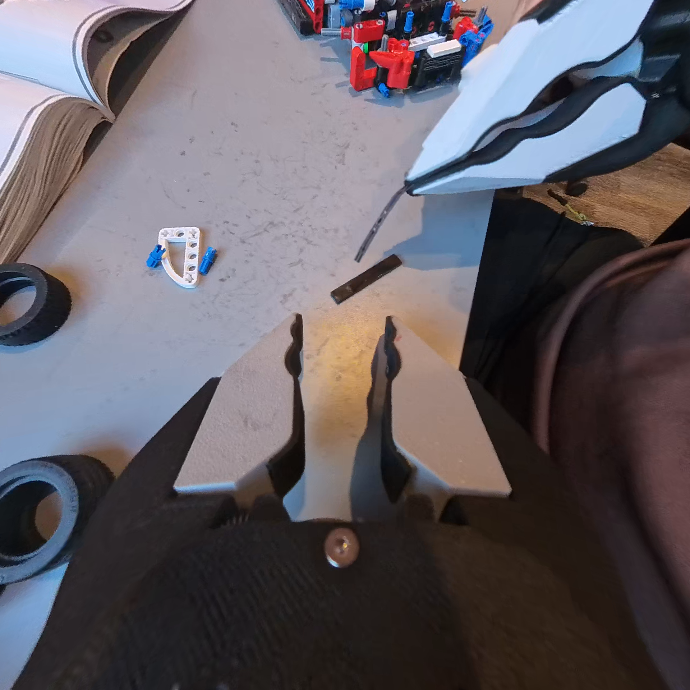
Query: Estimate the true distance between the white curved beam @ (184, 256) and the strip @ (377, 226). Answer in centimeters.
Result: Around 11.9 cm
Query: What distance is the white curved beam @ (184, 256) from the camera at? Answer in centimeters.
Result: Around 17.0 cm
Query: What's the depth to the strip @ (377, 226)? Answer in centimeters.
Result: Around 18.8 cm
